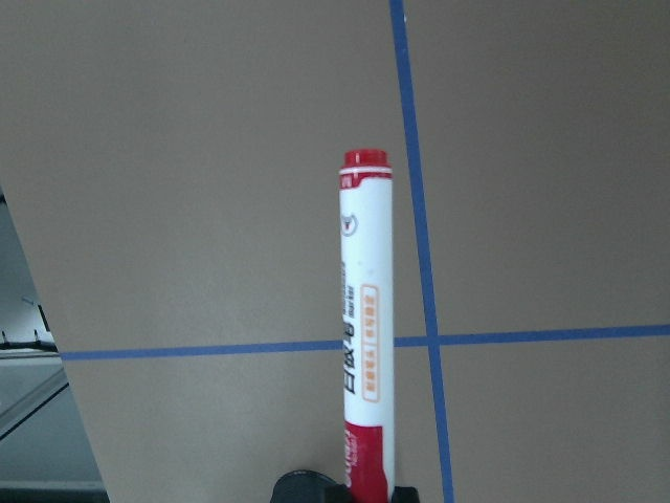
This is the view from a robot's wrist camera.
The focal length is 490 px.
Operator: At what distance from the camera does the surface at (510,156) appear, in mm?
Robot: 373
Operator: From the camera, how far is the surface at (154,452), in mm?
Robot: 548
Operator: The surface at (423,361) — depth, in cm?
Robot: 44.7
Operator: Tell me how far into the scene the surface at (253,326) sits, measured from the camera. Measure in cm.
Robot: 46.6
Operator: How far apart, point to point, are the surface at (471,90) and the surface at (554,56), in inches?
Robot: 2.4
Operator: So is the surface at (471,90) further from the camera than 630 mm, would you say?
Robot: No
